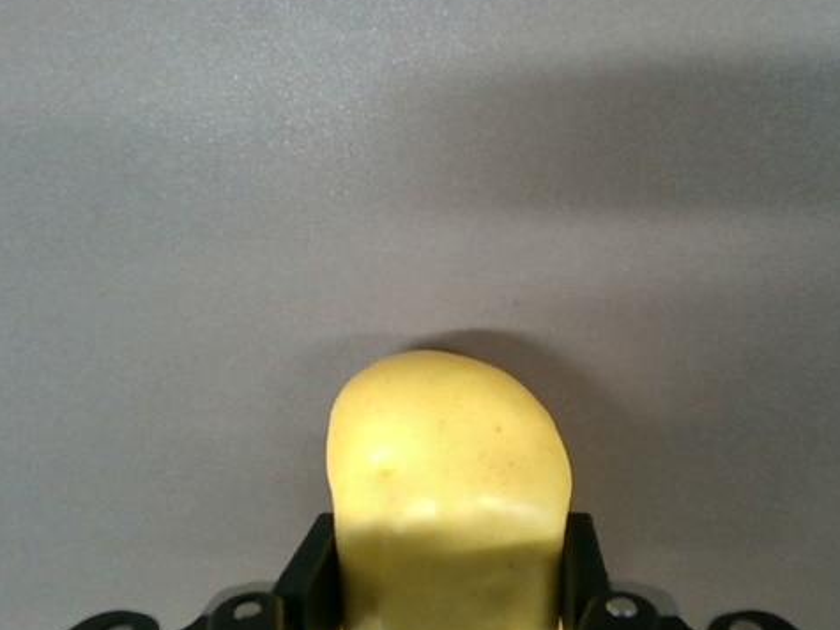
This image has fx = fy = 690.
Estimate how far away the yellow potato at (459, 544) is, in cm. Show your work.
Actual span: about 4.5 cm
Edges: (336, 544), (563, 544)
Span in pixels = 563 - 336 = 227 px
Depth = focal length * actual span / span in pixels = 690 * 4.5 / 227 = 13.7 cm
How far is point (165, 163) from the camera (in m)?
0.15
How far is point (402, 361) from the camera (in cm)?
14.4
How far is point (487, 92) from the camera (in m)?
0.14
